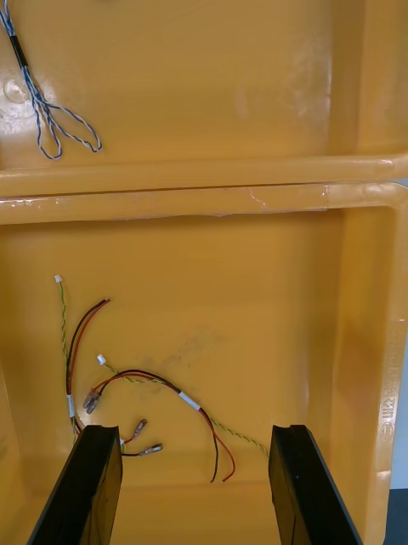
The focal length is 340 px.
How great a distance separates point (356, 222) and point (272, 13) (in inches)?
6.42

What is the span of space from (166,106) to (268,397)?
26.3 centimetres

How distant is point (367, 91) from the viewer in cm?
24.5

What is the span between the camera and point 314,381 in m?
0.309

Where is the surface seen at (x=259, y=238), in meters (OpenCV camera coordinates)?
(0.052, -0.028, 0.276)

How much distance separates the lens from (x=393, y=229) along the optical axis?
0.697ft

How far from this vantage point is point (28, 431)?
0.314 meters

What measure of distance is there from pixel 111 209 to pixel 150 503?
0.938 feet

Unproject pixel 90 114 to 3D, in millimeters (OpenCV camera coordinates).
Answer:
(-79, -117, 248)

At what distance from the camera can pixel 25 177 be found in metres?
0.198

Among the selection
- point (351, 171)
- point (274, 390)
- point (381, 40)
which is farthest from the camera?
point (274, 390)

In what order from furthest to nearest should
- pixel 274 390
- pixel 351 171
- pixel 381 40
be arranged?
pixel 274 390 > pixel 381 40 > pixel 351 171

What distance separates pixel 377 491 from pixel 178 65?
13.97 inches

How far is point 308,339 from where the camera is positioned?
0.979 feet

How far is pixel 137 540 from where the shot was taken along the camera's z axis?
28.8cm

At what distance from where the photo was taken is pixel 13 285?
27.9 cm

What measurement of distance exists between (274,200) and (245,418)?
0.213 meters

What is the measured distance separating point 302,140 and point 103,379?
0.262 metres

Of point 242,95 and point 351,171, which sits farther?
point 242,95

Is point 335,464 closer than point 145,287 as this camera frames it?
No

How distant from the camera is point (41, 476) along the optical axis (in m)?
0.326

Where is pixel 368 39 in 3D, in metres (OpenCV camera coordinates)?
(0.124, -0.167, 0.239)

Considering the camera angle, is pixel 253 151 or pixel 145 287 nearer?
pixel 253 151
